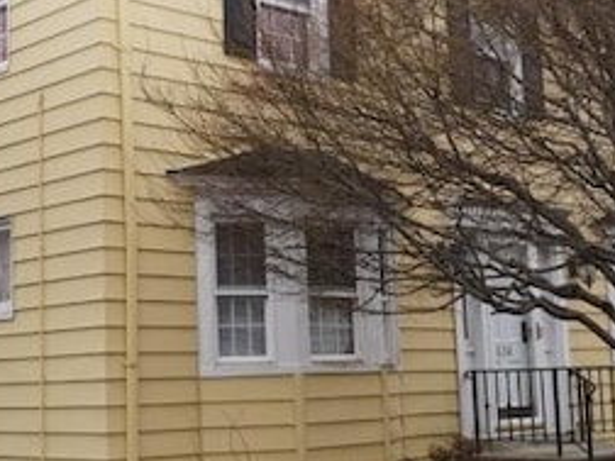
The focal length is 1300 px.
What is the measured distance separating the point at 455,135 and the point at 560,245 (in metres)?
0.97

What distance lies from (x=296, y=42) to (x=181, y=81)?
194 centimetres

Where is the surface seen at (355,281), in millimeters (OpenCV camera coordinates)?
(344, 374, 9631)

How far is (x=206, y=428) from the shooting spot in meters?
10.7

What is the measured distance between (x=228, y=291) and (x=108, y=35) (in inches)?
93.4

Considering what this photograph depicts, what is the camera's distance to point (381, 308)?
11.8 metres

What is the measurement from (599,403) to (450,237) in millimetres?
6460

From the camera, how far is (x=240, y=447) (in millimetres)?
10828

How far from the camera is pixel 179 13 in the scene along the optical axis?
11134mm

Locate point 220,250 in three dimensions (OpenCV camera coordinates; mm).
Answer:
(-743, 166, 11136)

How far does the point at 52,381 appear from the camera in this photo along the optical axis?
10.5 meters

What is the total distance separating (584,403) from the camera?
486 inches

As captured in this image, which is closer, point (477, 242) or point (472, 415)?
point (477, 242)

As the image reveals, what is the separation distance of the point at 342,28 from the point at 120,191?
2.45 metres

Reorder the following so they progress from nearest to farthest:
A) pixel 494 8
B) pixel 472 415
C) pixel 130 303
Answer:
pixel 494 8 < pixel 130 303 < pixel 472 415

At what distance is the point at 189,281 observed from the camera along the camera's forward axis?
10804 mm

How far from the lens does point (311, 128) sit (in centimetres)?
864

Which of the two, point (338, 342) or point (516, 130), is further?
point (338, 342)

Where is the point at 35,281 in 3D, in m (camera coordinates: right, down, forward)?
(-2.28, 0.43, 10.82)

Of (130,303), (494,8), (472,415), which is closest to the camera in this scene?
(494,8)

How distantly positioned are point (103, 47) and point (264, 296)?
2552mm

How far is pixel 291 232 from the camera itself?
9676 mm

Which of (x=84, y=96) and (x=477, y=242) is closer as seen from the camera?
(x=477, y=242)
